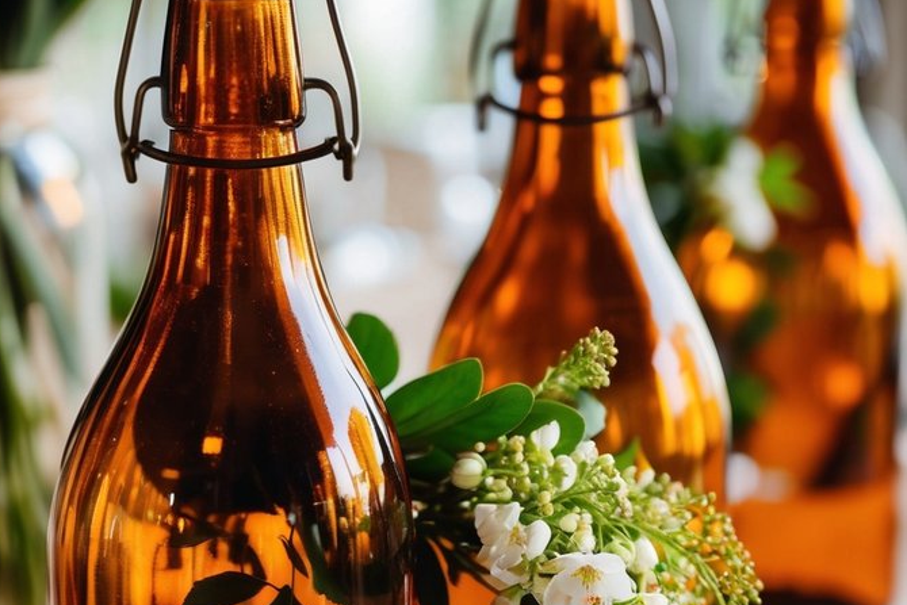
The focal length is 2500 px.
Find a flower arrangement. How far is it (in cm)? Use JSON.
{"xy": [557, 552], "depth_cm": 65.9}
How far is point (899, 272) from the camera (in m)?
1.029
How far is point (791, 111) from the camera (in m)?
1.019
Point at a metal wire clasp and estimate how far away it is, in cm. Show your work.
Location: (312, 84)
Edge pixels: (118, 80), (355, 96)
Span in pixels = √((355 - 118)² + (96 - 80)²) = 238 px
Actual span ≈ 6.3 cm
Depth = focal length · actual span / span in pixels = 2500 · 6.3 / 238 = 66.2 cm
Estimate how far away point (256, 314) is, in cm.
65.7
